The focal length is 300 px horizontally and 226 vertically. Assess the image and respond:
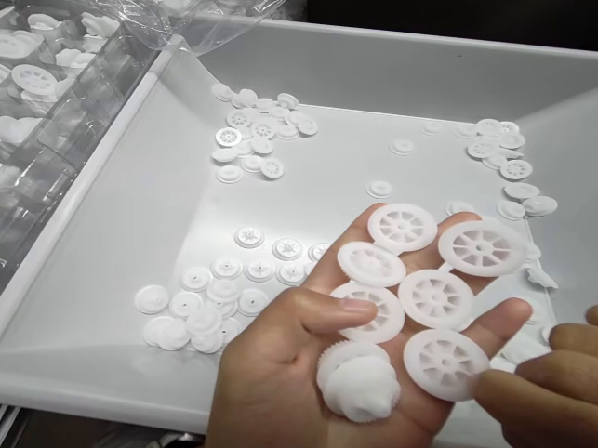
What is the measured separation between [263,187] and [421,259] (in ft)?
0.64

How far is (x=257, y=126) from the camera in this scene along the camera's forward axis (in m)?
0.32

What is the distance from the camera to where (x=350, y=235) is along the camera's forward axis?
0.14 m

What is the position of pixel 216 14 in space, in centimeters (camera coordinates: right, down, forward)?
(-8.1, -27.4, 26.8)

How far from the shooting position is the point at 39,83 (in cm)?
18.4

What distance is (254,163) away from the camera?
302 mm

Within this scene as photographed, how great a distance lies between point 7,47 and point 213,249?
0.27m

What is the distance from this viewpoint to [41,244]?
16.5 cm

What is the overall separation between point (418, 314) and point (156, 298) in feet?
0.61

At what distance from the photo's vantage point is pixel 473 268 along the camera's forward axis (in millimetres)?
126

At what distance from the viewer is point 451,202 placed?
1.074 ft

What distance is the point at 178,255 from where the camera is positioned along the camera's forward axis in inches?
9.67

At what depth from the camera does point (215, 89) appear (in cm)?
31.8

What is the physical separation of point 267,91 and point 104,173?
23.9cm

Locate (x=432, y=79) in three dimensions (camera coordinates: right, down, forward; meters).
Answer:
(0.136, -0.201, 0.325)

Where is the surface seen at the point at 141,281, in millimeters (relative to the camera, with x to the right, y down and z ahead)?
(-123, 60, 220)
